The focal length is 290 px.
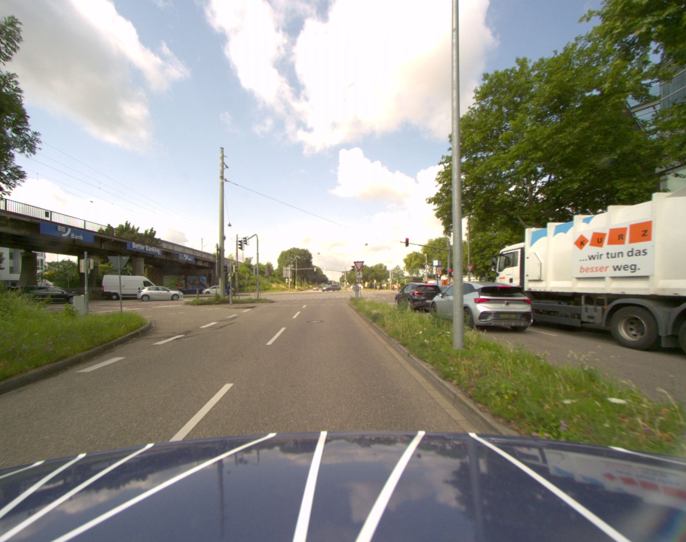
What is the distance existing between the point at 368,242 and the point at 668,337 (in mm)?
39501

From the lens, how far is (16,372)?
15.5 ft

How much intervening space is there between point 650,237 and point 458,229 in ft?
51.7

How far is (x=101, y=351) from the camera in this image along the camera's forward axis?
22.4ft

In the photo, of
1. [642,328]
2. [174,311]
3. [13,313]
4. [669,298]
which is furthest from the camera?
[174,311]

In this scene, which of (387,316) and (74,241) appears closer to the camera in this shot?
(387,316)

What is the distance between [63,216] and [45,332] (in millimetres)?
22561

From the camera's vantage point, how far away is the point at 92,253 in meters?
30.7

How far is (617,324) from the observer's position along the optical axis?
7242 millimetres

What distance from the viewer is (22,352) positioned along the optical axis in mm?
5596

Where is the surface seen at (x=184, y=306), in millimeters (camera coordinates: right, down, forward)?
(-12435, 2762, 21630)

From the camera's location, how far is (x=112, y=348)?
7333 mm

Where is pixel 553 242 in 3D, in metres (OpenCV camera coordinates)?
(6.70, -0.87, 9.85)

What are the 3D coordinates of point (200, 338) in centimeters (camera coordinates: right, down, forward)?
(-470, 222, 904)

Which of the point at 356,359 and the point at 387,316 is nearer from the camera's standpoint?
the point at 356,359

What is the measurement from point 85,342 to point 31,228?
76.9 ft

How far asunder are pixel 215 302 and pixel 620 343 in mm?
22929

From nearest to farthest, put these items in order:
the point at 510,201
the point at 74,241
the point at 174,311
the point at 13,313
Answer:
the point at 13,313
the point at 174,311
the point at 510,201
the point at 74,241

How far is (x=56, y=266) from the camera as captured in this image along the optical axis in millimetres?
43105

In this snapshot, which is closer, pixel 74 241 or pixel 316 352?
pixel 316 352

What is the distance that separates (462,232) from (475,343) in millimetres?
18569

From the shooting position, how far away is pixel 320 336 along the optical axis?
917 cm

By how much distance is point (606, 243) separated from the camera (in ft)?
25.4
